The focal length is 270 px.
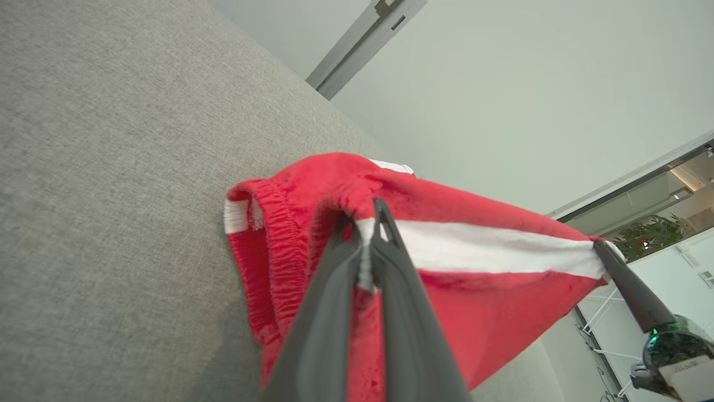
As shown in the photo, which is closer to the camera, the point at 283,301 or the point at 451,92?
the point at 283,301

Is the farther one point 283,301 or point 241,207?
point 241,207

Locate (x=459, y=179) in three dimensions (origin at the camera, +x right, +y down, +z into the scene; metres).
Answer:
(0.344, -0.044, 0.913)

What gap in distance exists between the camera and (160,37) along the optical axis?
0.200 meters

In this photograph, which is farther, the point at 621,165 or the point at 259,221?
the point at 621,165

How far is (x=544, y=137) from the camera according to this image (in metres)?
0.806

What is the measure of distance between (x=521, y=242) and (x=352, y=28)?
0.559 m

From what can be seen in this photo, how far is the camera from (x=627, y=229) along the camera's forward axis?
9.639 feet

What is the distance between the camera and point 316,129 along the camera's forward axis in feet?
0.967

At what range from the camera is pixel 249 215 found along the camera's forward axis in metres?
0.168

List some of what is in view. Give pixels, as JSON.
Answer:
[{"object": "gathered band", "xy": [268, 251]}]

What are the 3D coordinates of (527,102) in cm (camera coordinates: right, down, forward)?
(45.7, -24.2, 72.0)

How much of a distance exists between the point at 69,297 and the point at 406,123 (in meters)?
0.732

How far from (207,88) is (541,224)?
27.5 centimetres

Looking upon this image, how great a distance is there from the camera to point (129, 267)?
0.118 metres

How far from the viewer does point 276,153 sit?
0.224 meters

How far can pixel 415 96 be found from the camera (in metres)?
0.694
